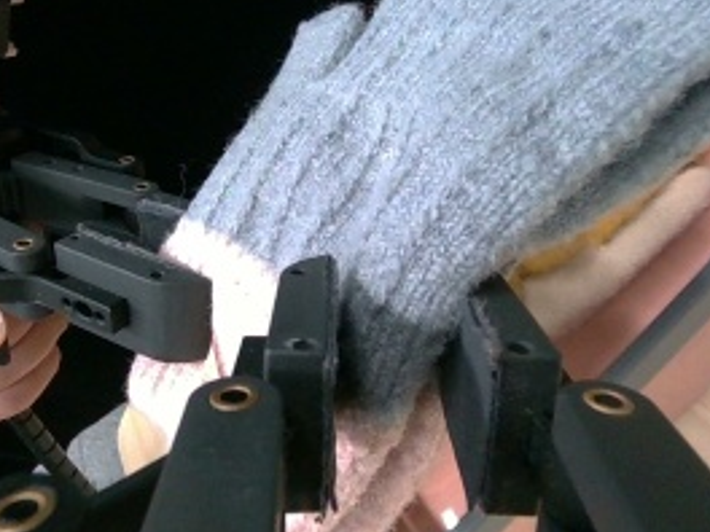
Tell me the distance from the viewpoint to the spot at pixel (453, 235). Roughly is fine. 0.09 meters
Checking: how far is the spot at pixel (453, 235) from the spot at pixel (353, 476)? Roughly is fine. 0.04 meters
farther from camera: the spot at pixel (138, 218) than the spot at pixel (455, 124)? Yes
